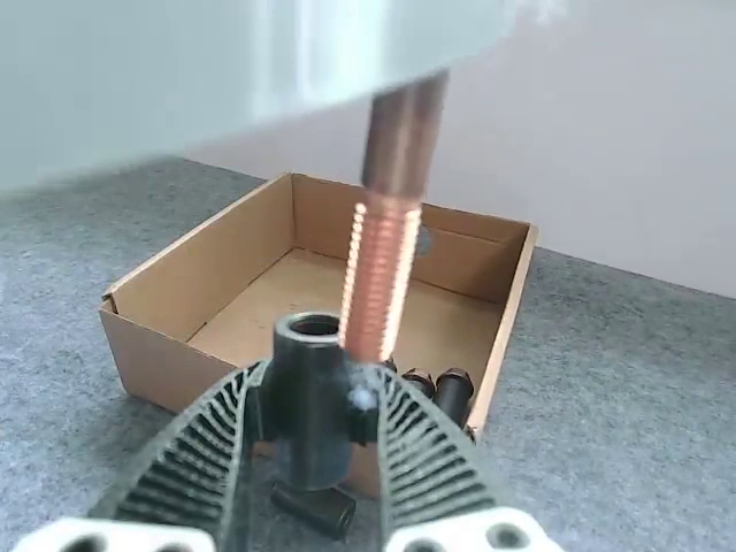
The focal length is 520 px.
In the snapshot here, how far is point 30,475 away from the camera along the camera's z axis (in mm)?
249

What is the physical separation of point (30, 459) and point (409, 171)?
0.27m

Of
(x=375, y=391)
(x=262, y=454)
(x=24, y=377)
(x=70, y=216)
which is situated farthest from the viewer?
(x=70, y=216)

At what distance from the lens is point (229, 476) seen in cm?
8.9

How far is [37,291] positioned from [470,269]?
0.31 meters

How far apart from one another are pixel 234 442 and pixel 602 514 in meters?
0.21

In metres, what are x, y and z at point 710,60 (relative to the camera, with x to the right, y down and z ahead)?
(0.228, -0.135, 0.341)

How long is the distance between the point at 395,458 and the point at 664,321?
34.9 cm

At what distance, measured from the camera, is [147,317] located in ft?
0.95

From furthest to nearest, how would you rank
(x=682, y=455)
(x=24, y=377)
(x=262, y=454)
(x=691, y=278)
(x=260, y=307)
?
1. (x=691, y=278)
2. (x=260, y=307)
3. (x=24, y=377)
4. (x=682, y=455)
5. (x=262, y=454)

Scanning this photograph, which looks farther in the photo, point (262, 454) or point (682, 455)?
point (682, 455)

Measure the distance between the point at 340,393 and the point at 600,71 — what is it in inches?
13.89

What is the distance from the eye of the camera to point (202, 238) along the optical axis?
0.32 metres

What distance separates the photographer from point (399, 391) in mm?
110

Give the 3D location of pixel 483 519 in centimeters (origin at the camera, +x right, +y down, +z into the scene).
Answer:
(1.8, 3.8, 7.8)

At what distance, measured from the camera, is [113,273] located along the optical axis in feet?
1.31

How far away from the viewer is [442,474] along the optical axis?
89 mm

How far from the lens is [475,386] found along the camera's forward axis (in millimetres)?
311

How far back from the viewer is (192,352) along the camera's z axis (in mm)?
241

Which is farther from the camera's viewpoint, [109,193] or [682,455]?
[109,193]

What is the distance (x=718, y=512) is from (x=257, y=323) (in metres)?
0.27

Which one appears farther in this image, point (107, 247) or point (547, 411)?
point (107, 247)

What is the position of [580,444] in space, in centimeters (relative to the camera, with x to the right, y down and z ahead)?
(11.5, 9.3, 27.6)
